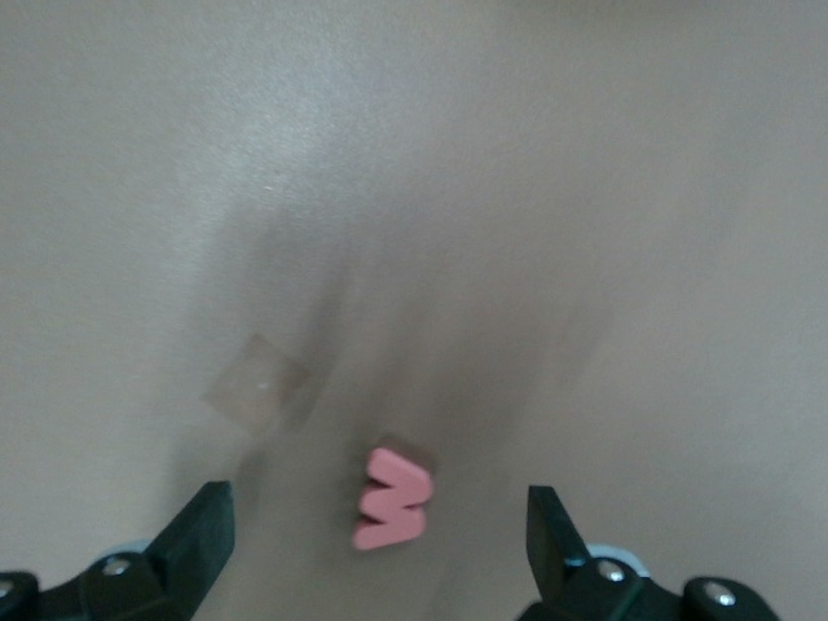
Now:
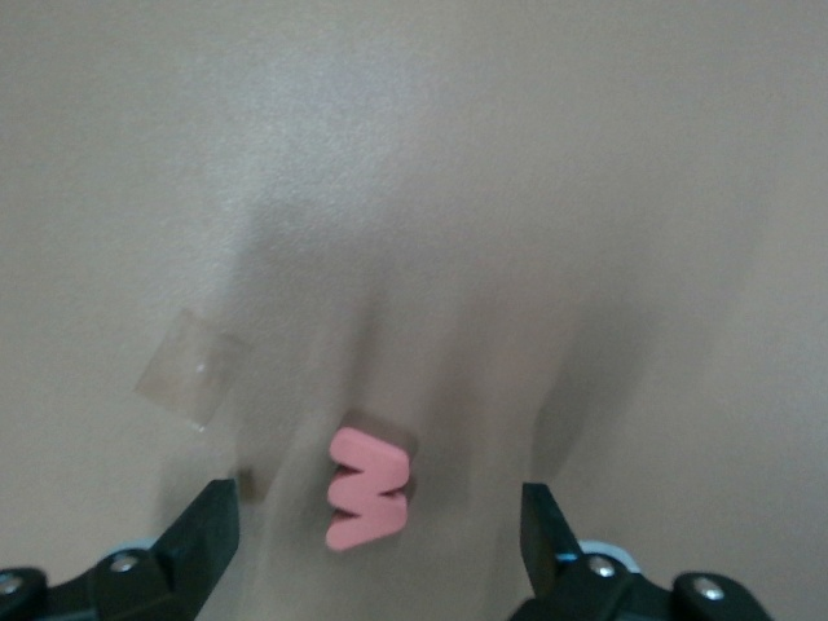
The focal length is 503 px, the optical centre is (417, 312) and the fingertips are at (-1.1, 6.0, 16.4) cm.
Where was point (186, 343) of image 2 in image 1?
[255, 363]
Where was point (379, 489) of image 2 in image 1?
[405, 502]
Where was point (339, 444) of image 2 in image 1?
[375, 462]
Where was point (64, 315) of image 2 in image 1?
[145, 325]
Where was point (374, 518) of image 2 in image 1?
[397, 525]
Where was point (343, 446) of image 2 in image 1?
[378, 465]
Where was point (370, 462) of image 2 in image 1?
[399, 479]
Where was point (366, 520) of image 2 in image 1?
[390, 527]
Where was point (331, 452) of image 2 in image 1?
[368, 468]
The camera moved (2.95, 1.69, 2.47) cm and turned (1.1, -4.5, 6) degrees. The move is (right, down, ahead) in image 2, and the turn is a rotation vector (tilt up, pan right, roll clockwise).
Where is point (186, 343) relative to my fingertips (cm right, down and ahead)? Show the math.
In image 1: (255, 363)
Lens distortion: small
With the camera's turn undone = (255, 363) rotated by (-1.1, 4.5, -6) degrees = (304, 386)
Parallax in x = 304 − 186 = 118 px
Pixels from centre = 304 − 417 = -113 px
Depth = (focal length × move right − pixels from centre × move ahead) / parallax = (503 × 2.95 − (-113) × 2.47) / 118 = (1483.85 − (-279.11)) / 118 = 1762.96 / 118 = 14.9 cm
Right of the camera = (x − centre x) × depth / focal length = (186 − 417) × 14.9 / 503 = -6.8 cm
Down from the camera = (y − centre y) × depth / focal length = (343 − 312) × 14.9 / 503 = 0.9 cm
Offset = (right, down, depth) − fingertips = (-6.8, 0.9, 14.9) − (-1.1, 6.0, 16.4) = (-5.7, -5.1, -1.5) cm
Is that point where the fingertips would close? no
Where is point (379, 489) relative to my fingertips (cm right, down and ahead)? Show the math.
In image 1: (405, 502)
Lens distortion: small
With the camera's turn undone = (405, 502) rotated by (-1.1, 4.5, -6) degrees = (465, 512)
Parallax in x = 465 − 379 = 86 px
Pixels from centre = 465 − 417 = 48 px
Depth = (focal length × move right − pixels from centre × move ahead) / parallax = (503 × 2.95 − 48 × 2.47) / 86 = (1483.85 − 118.56) / 86 = 1365.29 / 86 = 15.9 cm
Right of the camera = (x − centre x) × depth / focal length = (379 − 417) × 15.9 / 503 = -1.2 cm
Down from the camera = (y − centre y) × depth / focal length = (489 − 312) × 15.9 / 503 = 5.6 cm
Offset = (right, down, depth) − fingertips = (-1.2, 5.6, 15.9) − (-1.1, 6.0, 16.4) = (-0.1, -0.4, -0.5) cm
Is that point where the fingertips would close? yes
